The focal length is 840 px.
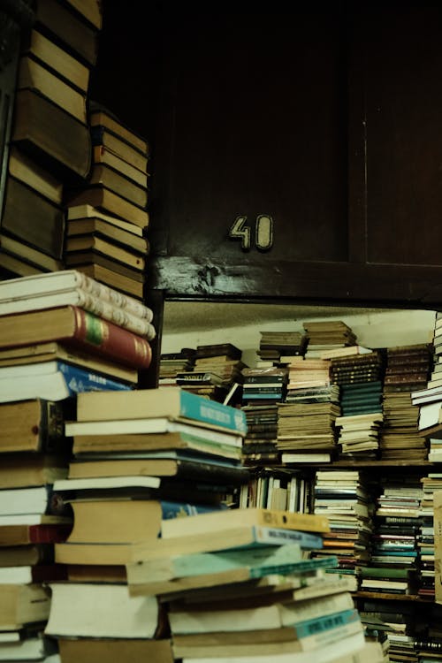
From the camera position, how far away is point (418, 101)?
137 inches

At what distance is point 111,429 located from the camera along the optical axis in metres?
1.95

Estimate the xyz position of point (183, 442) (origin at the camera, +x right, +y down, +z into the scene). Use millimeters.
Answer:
(-85, 251, 1887)

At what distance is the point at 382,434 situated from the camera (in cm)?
503

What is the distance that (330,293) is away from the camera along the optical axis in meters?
3.26

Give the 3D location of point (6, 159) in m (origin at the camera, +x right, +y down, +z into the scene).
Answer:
(-0.63, -0.50, 2.44)

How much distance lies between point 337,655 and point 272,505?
3.47 metres

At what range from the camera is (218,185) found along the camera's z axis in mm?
3375

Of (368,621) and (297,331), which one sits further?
(297,331)

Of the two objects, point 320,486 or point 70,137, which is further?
point 320,486

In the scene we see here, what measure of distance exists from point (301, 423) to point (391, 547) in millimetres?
902

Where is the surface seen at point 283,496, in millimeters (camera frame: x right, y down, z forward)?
(391, 1034, 5238)

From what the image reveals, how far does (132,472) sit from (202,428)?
0.20 m

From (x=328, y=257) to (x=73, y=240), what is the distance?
107cm

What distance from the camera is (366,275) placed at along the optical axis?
3273mm

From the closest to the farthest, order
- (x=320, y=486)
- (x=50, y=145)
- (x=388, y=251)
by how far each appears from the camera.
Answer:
(x=50, y=145) < (x=388, y=251) < (x=320, y=486)

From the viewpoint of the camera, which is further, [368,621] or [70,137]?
[368,621]

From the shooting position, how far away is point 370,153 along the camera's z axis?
3.40 m

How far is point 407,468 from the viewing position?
502 cm

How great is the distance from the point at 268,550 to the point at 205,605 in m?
0.17

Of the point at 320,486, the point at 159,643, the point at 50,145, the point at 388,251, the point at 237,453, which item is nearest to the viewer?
the point at 159,643

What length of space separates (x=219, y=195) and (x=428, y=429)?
4.03ft

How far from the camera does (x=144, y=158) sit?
123 inches
